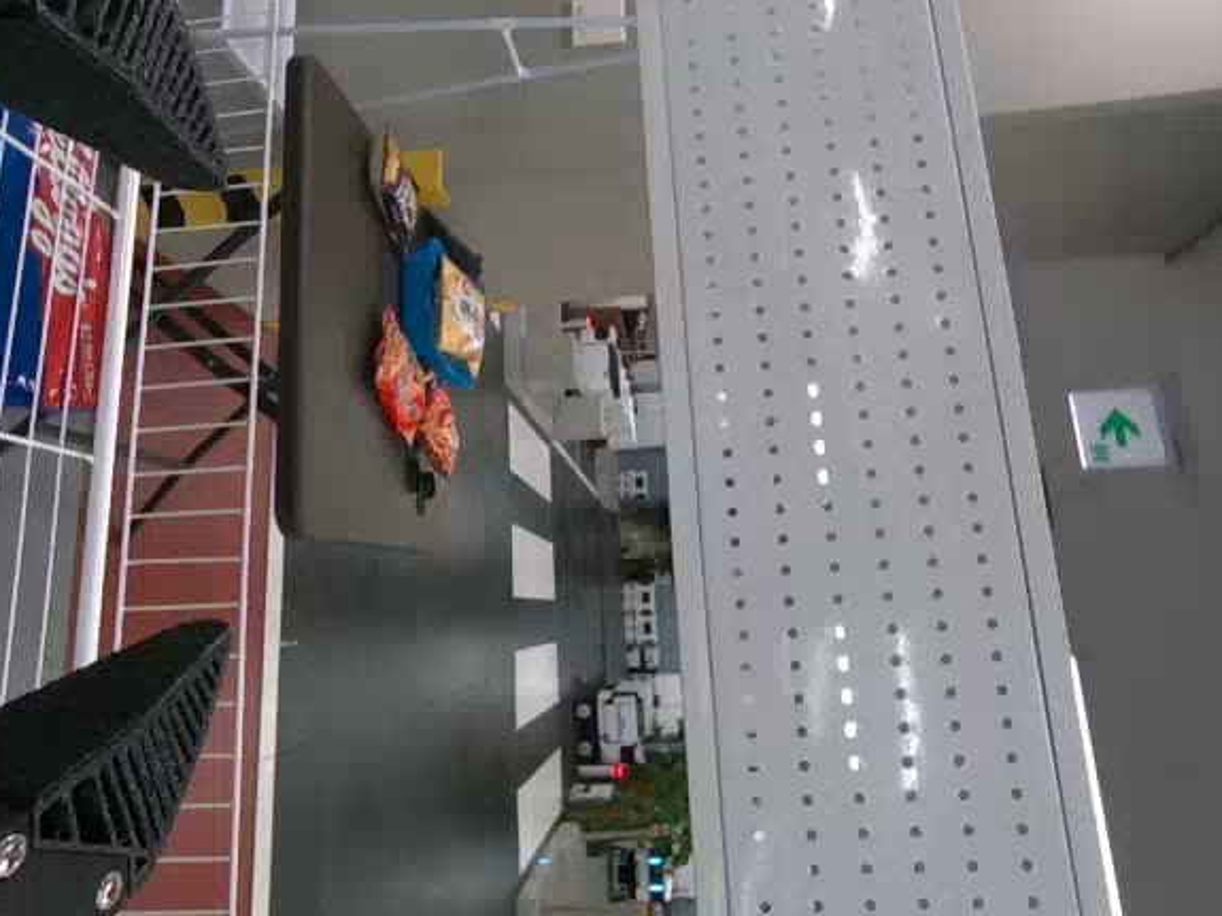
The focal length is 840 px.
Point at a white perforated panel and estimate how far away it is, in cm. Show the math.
Pixel: (851, 409)
Opposite edges: (668, 446), (1026, 395)
Apparent span = sqrt((1026 - 668)^2 + (446 - 395)^2) = 362 px
Physical span: about 18.8 cm
Depth = focal length * physical span / apparent span = 840 * 18.8 / 362 = 43.6 cm
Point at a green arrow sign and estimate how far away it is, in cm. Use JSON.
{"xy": [1121, 430], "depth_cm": 224.3}
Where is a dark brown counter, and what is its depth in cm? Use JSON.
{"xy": [330, 321], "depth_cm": 132.7}
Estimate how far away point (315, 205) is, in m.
1.311
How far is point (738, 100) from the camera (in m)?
0.495
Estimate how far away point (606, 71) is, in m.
1.794
